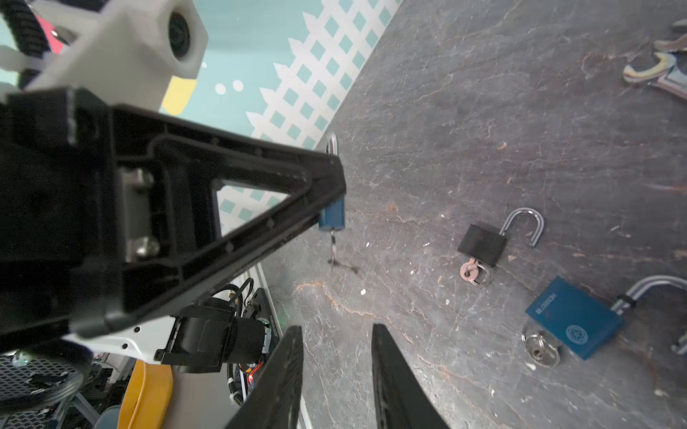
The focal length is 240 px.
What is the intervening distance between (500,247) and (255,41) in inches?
22.41

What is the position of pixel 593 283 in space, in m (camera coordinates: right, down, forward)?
(0.181, 0.052, 0.170)

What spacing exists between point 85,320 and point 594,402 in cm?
25.9

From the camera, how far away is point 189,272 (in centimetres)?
7.3

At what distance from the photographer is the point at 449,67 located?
35.4 cm

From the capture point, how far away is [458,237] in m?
0.250

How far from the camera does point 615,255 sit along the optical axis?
0.168 meters

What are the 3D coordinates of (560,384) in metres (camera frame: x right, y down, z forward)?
(0.151, 0.114, 0.163)

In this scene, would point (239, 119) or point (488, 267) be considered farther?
point (239, 119)

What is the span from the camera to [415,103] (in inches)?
14.84

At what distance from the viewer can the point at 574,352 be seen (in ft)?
0.512

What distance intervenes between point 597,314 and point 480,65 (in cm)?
28.8

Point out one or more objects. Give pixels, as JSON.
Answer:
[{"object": "key", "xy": [334, 247]}]

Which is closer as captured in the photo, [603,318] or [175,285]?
[175,285]

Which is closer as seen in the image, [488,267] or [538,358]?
[538,358]

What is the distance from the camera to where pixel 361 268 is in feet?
1.074

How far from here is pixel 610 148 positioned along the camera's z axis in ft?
0.625

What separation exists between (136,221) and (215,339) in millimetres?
310
